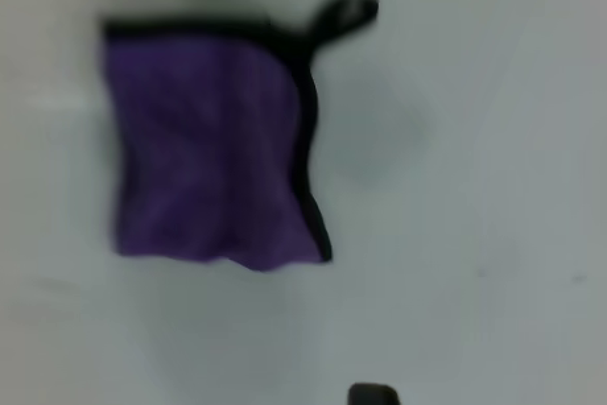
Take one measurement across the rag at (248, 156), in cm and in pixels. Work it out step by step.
Real size ~ 12.5 cm
Edge pixels: (239, 19), (256, 269)
Size in the image = sqrt((256 - 239)**2 + (269 - 19)**2) = 251 px
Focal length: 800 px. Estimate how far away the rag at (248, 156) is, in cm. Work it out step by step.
Distance = focal length * real size / size in the image = 800 * 12.5 / 251 = 39.8 cm
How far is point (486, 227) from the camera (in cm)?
44.6
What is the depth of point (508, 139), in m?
0.44
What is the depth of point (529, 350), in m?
0.47
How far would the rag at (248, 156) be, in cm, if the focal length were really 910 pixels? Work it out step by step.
Distance = focal length * real size / size in the image = 910 * 12.5 / 251 = 45.3 cm
